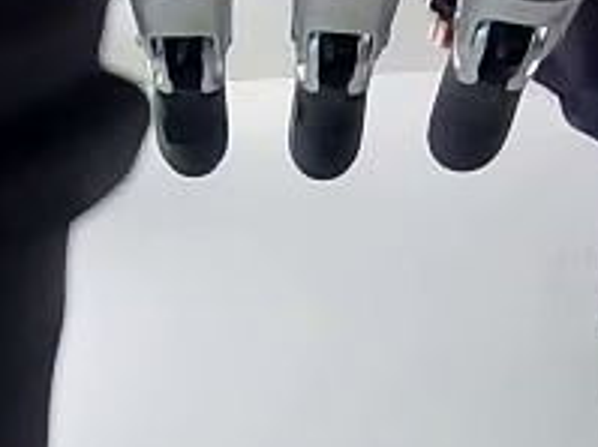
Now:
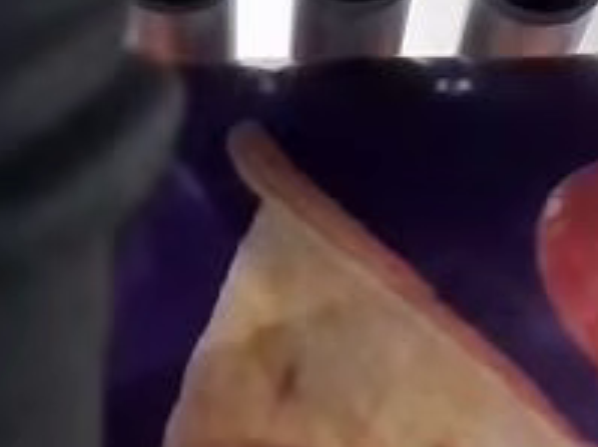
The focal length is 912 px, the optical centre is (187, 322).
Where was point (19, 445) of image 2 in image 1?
on the gripper
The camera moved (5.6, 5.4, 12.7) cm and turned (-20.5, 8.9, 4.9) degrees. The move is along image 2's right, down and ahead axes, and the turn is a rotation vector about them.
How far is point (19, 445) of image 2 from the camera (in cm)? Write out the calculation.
In image 1: it moves with the camera, so can't triangulate
Estimated depth ≈ 6.2 cm
